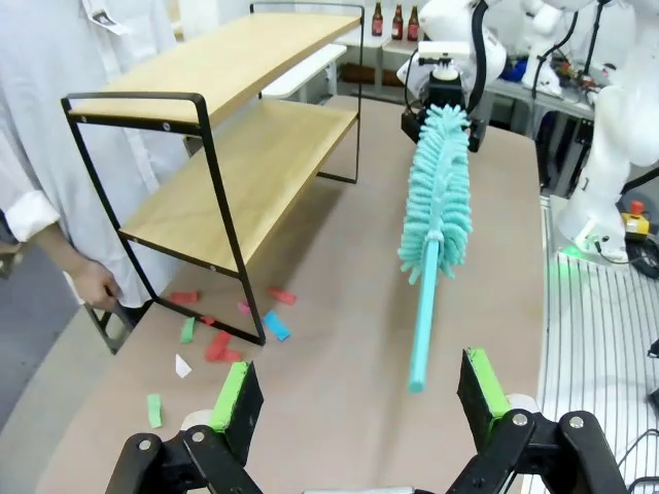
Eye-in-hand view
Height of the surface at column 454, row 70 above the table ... 11 inches
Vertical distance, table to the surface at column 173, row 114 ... 13 inches
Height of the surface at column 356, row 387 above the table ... 0 inches
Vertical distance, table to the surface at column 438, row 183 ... 10 inches
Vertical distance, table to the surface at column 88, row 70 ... 13 inches
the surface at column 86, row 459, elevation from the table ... 0 inches
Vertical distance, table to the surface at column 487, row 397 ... 14 inches
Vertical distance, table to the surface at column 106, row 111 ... 13 inches
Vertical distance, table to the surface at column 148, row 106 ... 13 inches
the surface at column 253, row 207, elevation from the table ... 6 inches
